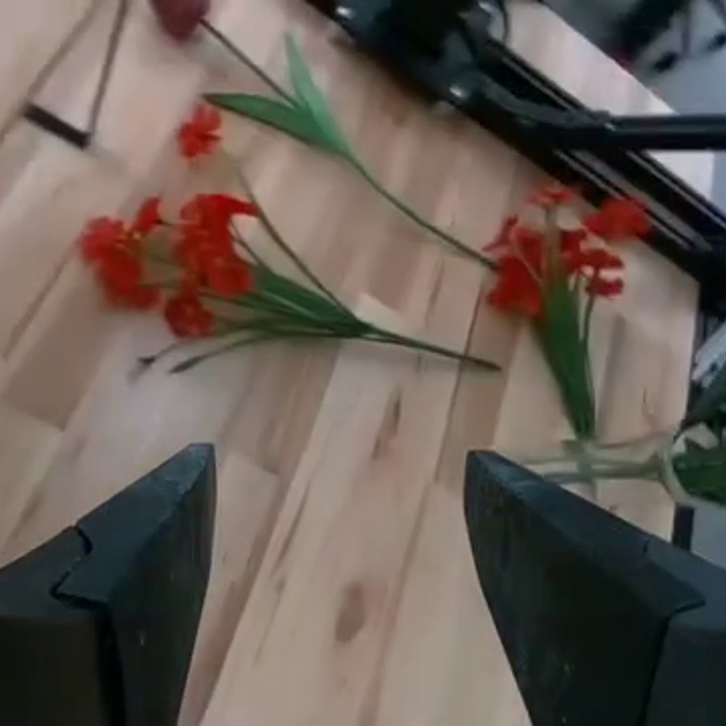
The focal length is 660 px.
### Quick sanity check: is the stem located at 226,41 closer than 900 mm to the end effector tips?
Yes

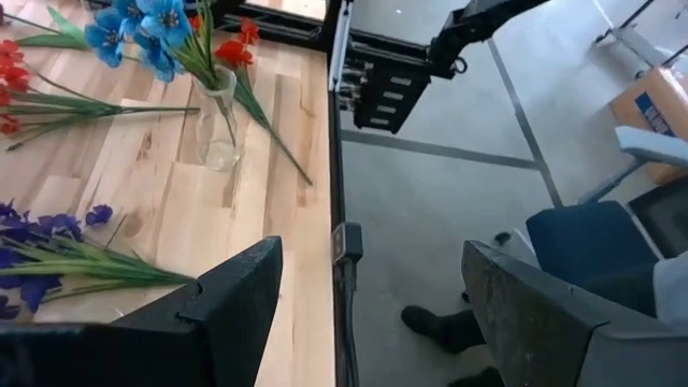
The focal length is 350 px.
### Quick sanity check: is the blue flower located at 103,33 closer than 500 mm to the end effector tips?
Yes

